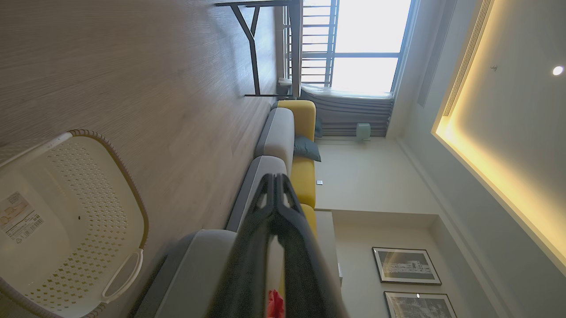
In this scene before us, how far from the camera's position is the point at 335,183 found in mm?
3066

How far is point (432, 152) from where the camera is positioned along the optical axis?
3.060 m

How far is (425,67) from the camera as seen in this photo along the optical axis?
3246 millimetres

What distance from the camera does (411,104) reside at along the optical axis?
359.0 centimetres

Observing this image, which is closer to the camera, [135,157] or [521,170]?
[135,157]

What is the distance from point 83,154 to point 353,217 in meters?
2.814

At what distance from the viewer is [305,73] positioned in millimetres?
3825

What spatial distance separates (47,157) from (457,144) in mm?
3484

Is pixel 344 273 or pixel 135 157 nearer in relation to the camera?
pixel 135 157

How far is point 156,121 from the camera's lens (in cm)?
74.4

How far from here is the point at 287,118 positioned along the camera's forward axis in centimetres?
271.8

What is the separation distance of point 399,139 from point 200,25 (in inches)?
153.41

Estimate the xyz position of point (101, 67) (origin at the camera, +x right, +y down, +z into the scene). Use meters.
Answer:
(-0.452, -0.214, 0.534)

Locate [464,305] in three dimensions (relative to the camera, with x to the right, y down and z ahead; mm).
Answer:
(1869, 1569, 2090)

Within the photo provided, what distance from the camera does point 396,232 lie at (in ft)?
9.244

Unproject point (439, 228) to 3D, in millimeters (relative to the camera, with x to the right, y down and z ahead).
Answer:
(1925, 923, 2572)

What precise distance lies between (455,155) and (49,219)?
10.875ft

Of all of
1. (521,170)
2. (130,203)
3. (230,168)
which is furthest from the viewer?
(521,170)

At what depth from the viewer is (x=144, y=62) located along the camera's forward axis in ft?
2.236

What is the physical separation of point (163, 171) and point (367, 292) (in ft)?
8.012

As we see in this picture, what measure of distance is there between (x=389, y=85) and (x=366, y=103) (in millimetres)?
523

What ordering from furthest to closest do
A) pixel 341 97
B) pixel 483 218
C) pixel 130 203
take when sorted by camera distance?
1. pixel 341 97
2. pixel 483 218
3. pixel 130 203

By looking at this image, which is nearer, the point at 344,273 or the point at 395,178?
the point at 344,273
